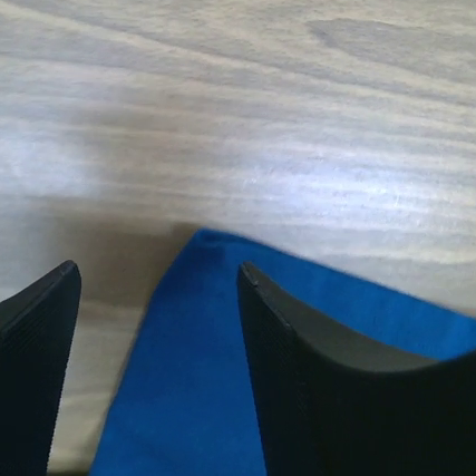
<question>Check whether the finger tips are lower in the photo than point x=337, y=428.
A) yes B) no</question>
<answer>B</answer>
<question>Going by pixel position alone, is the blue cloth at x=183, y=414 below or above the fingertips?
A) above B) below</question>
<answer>B</answer>
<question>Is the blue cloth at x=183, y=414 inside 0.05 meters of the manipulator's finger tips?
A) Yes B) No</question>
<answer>B</answer>
